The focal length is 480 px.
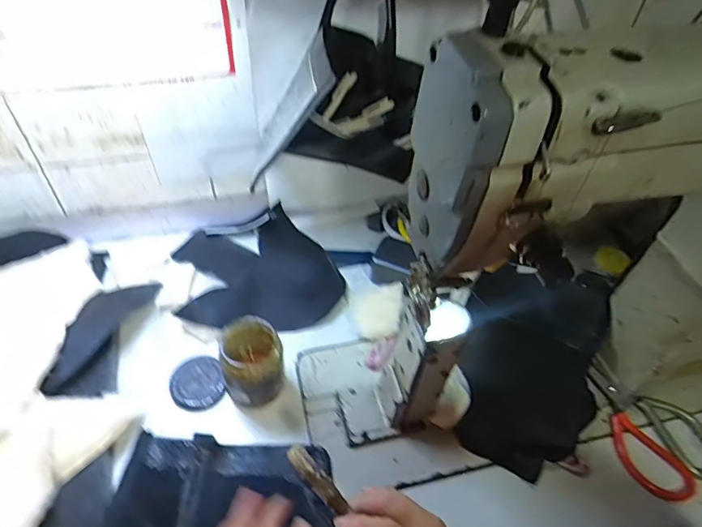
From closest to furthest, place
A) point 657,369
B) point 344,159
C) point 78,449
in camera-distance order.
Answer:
point 78,449, point 657,369, point 344,159

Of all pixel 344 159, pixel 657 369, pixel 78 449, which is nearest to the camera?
pixel 78 449

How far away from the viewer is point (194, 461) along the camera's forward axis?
49.2 centimetres

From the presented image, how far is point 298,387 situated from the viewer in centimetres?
56.1

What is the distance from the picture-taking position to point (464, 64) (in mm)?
233

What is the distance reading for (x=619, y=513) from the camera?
1.592 ft

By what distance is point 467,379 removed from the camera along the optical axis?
52.9cm

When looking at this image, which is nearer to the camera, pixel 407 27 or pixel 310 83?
pixel 310 83

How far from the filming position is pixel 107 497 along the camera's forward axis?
18.05 inches

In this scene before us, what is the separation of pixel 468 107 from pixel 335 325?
425 mm

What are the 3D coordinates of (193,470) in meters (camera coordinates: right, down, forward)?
(-0.162, 0.212, 0.487)

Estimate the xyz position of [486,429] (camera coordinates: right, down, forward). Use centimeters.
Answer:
(14.9, 18.1, 52.0)

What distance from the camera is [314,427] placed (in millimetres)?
531

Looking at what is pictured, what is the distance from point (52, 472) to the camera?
1.467ft

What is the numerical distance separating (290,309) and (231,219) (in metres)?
0.194

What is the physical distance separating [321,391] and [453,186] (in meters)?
0.359

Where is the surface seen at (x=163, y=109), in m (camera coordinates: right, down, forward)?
(-0.231, -0.190, 0.585)

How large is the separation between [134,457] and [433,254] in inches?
14.90

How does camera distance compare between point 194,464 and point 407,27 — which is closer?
point 194,464

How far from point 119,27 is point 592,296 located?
0.607 meters

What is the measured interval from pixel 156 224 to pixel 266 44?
0.315 meters

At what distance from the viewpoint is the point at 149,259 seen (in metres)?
0.675

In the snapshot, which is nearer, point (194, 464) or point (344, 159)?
point (194, 464)
